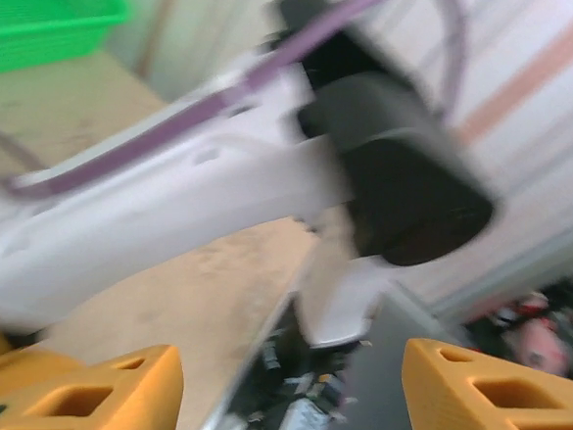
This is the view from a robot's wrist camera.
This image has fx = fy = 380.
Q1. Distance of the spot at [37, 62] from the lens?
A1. approximately 0.552 m

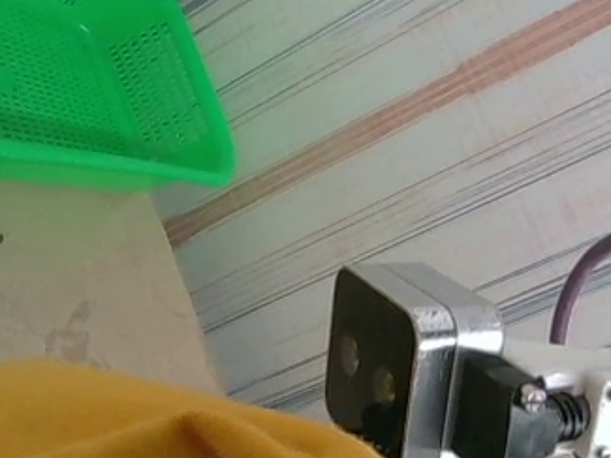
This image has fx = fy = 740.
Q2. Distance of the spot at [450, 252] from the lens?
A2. approximately 0.723 m

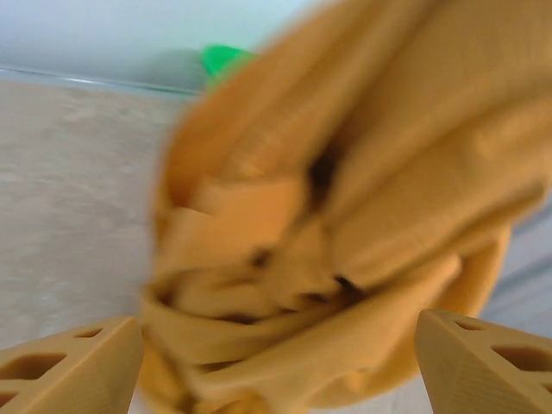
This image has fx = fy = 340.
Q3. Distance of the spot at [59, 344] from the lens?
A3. approximately 0.074 m

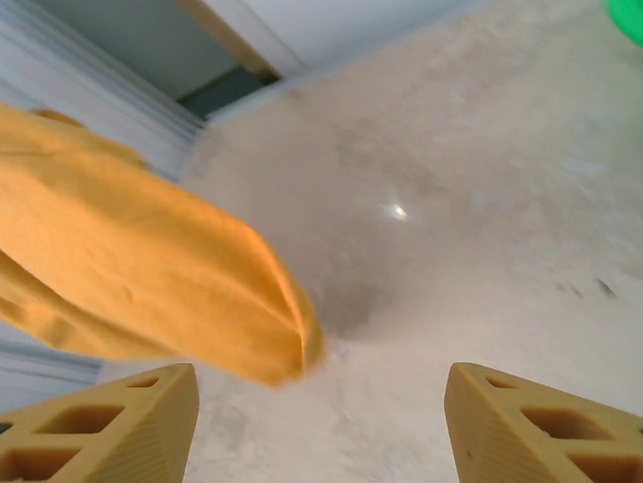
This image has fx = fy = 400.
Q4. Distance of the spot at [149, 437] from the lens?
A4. approximately 0.070 m

